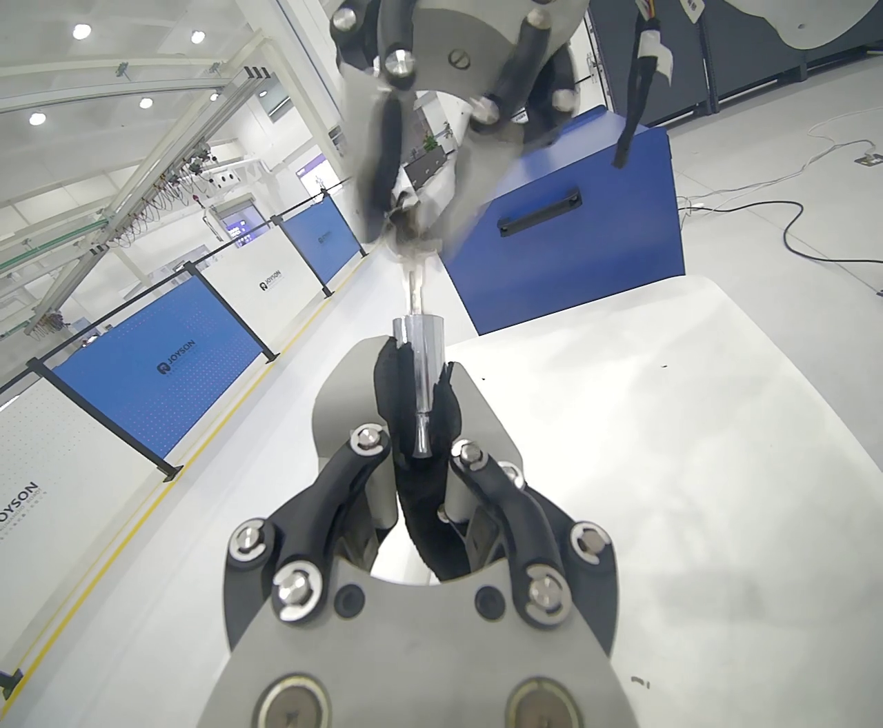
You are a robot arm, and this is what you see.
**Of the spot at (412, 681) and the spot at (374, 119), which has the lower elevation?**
spot at (412, 681)

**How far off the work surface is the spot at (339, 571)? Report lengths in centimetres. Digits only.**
27.8

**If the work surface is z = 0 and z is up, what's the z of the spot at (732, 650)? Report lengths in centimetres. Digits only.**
0.0

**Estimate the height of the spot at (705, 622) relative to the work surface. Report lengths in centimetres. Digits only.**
0.0

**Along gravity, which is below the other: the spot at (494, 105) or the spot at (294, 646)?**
spot at (294, 646)

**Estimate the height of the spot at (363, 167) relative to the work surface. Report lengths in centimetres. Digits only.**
33.7

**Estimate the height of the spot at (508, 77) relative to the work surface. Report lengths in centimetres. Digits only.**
33.8

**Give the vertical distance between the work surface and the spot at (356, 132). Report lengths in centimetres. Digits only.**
34.6

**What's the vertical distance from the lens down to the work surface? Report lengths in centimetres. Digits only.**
33.1

